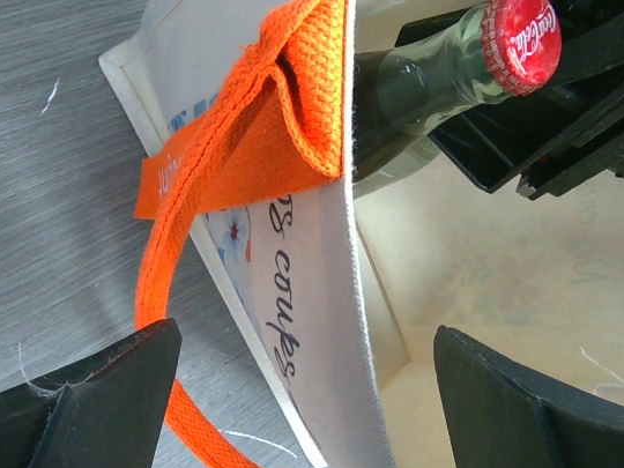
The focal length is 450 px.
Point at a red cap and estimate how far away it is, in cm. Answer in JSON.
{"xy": [521, 34], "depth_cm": 12.2}
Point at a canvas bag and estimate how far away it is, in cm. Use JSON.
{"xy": [339, 390], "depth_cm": 12.6}
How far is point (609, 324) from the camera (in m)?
0.266
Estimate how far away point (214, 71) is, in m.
0.189
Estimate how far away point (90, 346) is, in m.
0.290
